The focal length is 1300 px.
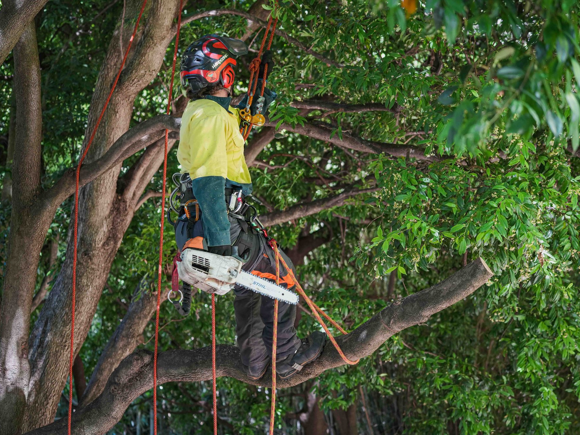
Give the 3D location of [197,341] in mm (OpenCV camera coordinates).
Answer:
(-1037, 1398, 14693)

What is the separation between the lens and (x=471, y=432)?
9.88 m

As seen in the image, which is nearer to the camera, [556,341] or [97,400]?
[97,400]

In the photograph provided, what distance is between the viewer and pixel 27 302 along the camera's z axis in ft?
27.8

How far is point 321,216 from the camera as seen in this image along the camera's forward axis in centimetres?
1151

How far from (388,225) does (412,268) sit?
2.79m

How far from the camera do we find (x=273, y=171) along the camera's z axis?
11962mm

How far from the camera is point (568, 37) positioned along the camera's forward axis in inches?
117

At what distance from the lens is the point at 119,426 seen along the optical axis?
51.0 ft

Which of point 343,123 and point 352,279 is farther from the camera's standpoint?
point 352,279

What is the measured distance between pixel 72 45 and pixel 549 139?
8399 millimetres

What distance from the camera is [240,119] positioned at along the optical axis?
6.42 meters

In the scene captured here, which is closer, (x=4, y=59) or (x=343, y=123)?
(x=4, y=59)

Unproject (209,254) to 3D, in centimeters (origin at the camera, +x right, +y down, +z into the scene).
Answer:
(-33, 15, 533)

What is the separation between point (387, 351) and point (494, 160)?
10.4 ft

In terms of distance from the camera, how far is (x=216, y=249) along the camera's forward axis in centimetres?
557

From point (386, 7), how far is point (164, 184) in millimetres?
1517

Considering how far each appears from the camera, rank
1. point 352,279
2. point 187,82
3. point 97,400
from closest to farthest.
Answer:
point 187,82 < point 97,400 < point 352,279

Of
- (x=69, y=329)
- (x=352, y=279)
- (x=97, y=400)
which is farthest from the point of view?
(x=352, y=279)

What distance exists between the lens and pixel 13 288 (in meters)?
8.43

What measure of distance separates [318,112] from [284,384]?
12.3 ft

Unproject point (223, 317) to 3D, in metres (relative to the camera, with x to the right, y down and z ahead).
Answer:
(-0.68, 1.03, 13.46)

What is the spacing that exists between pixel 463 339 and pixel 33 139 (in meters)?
5.08
